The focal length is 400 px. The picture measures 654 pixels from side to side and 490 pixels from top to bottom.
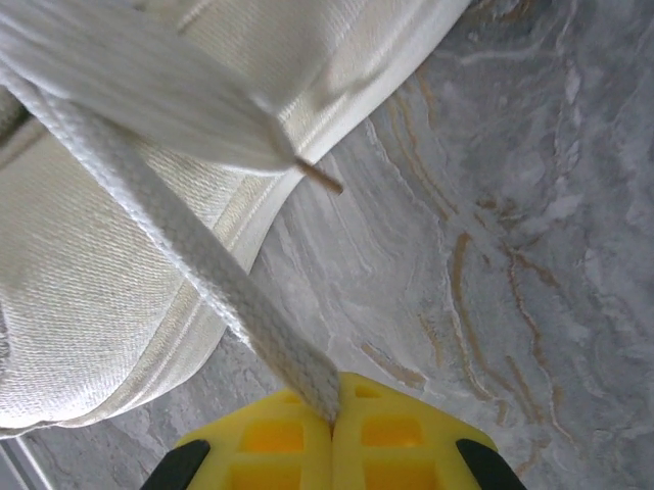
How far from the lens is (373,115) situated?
0.406 feet

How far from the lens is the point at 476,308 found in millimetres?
122

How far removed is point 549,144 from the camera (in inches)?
4.27

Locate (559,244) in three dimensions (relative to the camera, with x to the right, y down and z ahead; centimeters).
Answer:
(6.5, 0.0, 11.1)

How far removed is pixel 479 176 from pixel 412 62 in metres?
0.038

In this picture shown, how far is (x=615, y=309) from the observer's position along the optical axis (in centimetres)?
10.9

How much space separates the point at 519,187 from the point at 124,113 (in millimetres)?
100

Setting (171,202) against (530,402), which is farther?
(530,402)

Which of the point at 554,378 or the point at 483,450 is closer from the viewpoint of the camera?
the point at 483,450

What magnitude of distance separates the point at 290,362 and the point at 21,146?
0.062 m

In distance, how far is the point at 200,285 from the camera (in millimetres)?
69

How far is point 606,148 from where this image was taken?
0.342 ft

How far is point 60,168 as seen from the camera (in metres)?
0.074

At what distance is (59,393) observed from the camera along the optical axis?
101mm

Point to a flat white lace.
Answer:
(194,265)

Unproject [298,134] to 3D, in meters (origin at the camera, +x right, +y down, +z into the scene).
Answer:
(-0.007, -0.027, 0.098)
